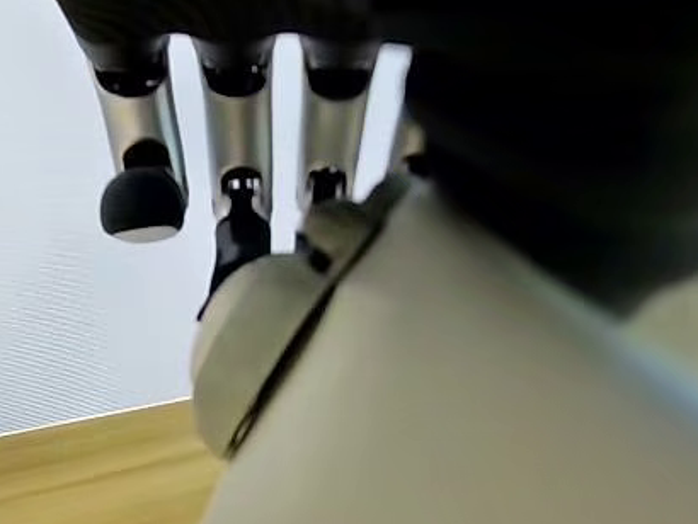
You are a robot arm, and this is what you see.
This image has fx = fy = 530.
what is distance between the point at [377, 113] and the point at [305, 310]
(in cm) 27.1 cm
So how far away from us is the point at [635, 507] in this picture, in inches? 3.2 in
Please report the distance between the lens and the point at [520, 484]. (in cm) 8.8 cm
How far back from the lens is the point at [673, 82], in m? 0.046 m
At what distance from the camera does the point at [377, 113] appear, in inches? 13.0 in
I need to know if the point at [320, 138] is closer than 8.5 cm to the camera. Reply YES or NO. NO
